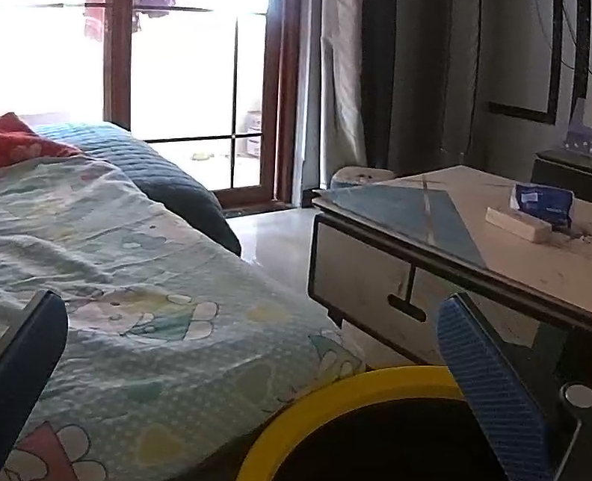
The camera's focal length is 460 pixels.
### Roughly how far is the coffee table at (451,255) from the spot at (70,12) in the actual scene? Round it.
~170 cm

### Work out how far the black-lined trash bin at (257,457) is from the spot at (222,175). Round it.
~207 cm

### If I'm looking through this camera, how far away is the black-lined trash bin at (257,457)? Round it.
~28 cm

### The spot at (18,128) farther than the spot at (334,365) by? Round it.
~36 cm

